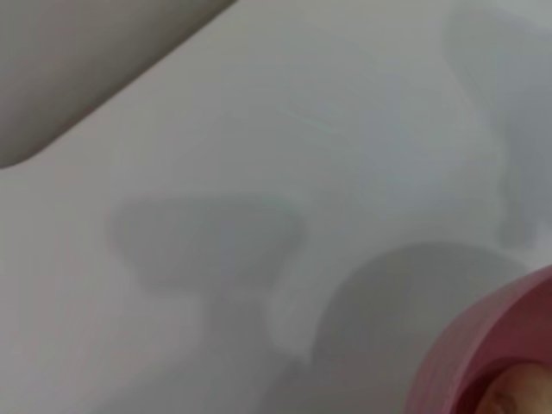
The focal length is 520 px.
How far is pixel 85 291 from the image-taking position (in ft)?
0.975

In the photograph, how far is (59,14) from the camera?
1.035 feet

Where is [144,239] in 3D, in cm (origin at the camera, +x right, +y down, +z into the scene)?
(-7.3, 1.7, 30.5)

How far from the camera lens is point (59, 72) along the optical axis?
34.8 cm

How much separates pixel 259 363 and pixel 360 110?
0.164 meters

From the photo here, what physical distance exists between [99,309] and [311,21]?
0.227m

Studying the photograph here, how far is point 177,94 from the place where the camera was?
13.29 inches

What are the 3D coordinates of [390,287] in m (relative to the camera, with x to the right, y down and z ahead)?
(0.065, 0.043, 0.287)

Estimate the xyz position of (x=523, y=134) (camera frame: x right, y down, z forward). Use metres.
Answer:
(0.154, -0.045, 0.321)

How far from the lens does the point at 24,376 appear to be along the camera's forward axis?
286 millimetres

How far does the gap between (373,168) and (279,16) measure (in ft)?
0.414

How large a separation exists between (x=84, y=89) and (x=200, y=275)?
0.572ft

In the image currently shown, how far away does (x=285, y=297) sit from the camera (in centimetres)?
28.9

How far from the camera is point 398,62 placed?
34.0 centimetres

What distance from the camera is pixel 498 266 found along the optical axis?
0.955ft

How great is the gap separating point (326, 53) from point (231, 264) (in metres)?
0.152

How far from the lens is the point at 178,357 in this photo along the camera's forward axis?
28.1 cm

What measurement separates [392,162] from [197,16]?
19.2 centimetres
